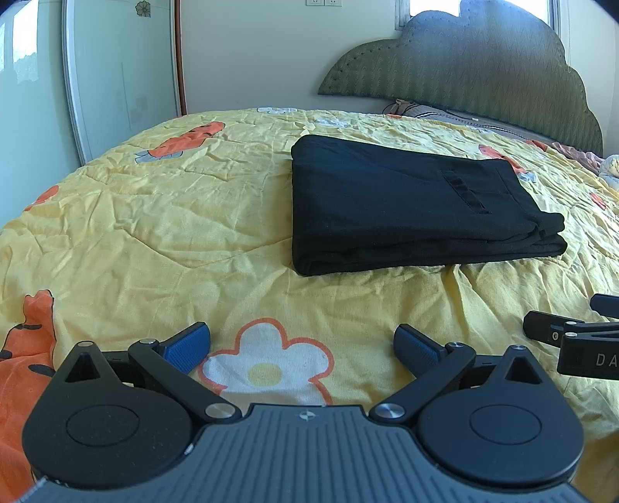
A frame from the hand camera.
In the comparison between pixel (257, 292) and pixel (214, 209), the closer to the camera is pixel (257, 292).
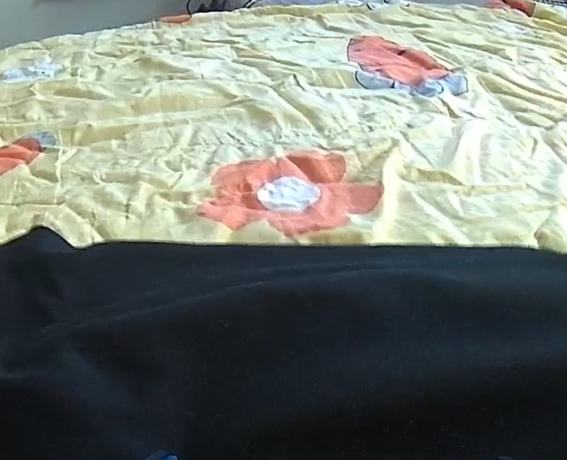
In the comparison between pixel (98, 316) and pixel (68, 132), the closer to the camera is pixel (98, 316).
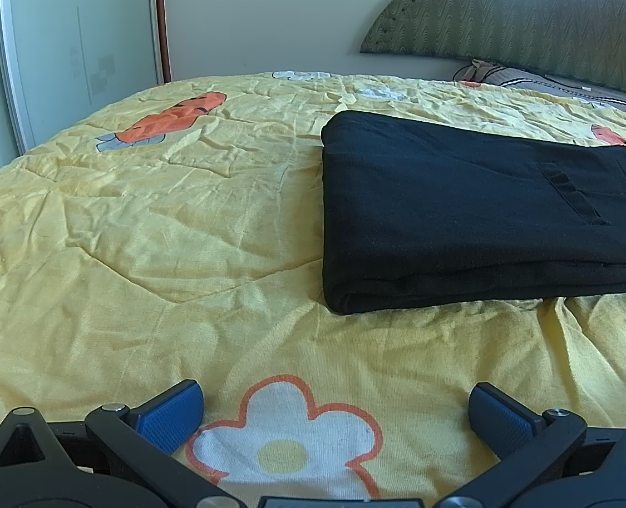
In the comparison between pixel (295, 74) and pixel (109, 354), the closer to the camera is pixel (109, 354).
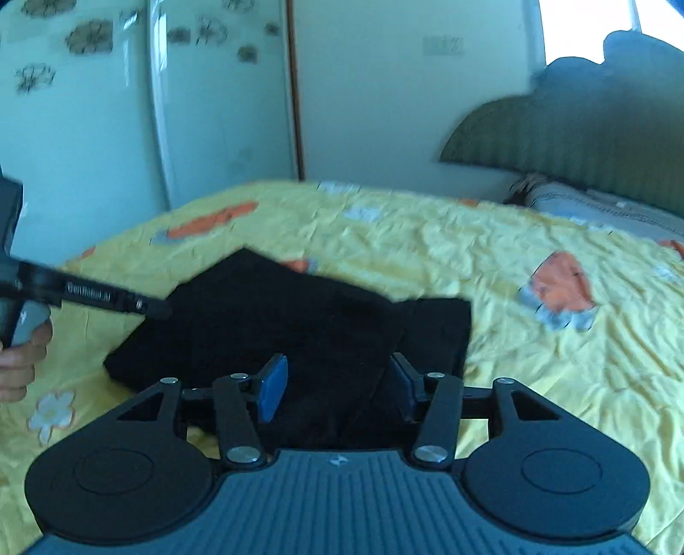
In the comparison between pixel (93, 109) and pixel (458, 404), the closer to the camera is pixel (458, 404).
